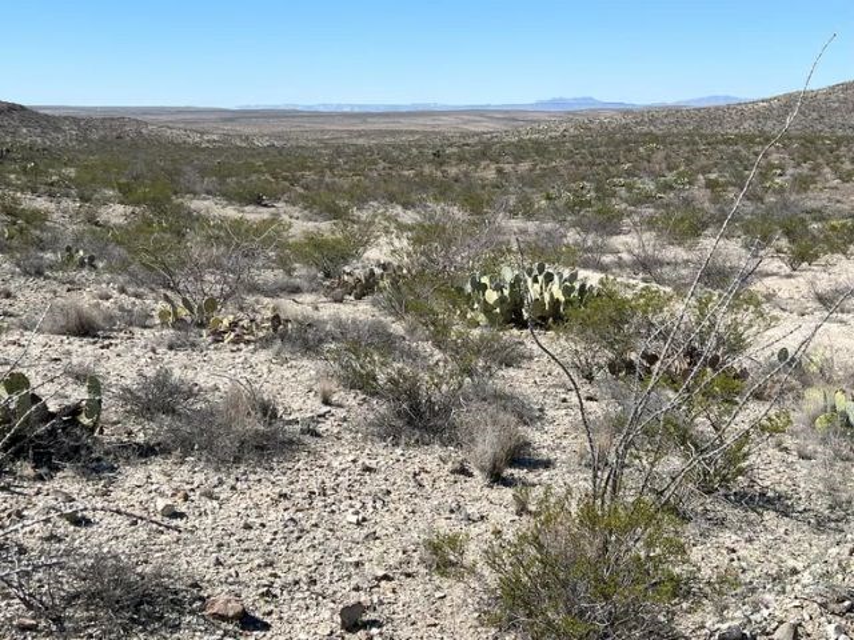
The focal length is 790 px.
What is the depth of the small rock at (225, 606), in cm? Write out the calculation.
Endpoints: (205, 605), (245, 612)
Physical size ≈ 20.9 cm
Size in the image = sqrt((245 - 205)^2 + (612 - 605)^2) = 41 px
Depth = focal length * physical size / size in the image = 790 * 20.9 / 41 = 402.7 cm
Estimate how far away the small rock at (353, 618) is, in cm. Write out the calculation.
Endpoints: (352, 602), (352, 632)
Physical size ≈ 15.1 cm
Size in the image = 632 - 602 = 30 px
Depth = focal length * physical size / size in the image = 790 * 15.1 / 30 = 397.6 cm
